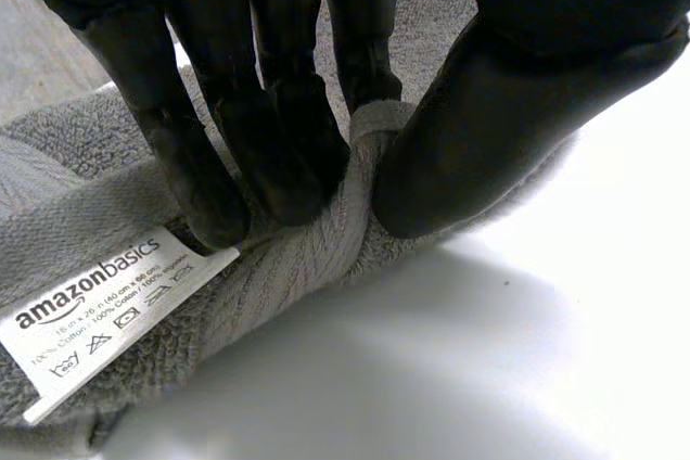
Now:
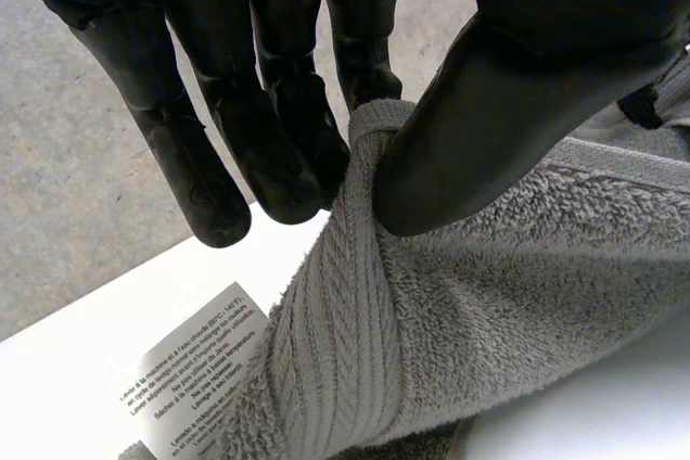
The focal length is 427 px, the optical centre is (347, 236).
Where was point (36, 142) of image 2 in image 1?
out of view
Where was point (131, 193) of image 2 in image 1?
out of view
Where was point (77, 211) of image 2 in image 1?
out of view
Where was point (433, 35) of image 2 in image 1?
out of view
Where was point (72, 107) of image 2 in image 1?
out of view
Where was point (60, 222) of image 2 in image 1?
out of view
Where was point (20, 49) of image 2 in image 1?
out of view
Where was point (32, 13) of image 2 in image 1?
out of view
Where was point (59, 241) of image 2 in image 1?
out of view
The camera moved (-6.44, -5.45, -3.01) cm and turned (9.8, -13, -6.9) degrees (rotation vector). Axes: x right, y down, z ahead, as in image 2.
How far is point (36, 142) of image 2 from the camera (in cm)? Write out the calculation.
Same point in image 1: out of view, so can't triangulate
Depth ~ 54.5 cm
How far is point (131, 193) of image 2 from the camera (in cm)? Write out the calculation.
Same point in image 1: out of view, so can't triangulate
Depth ~ 61.4 cm
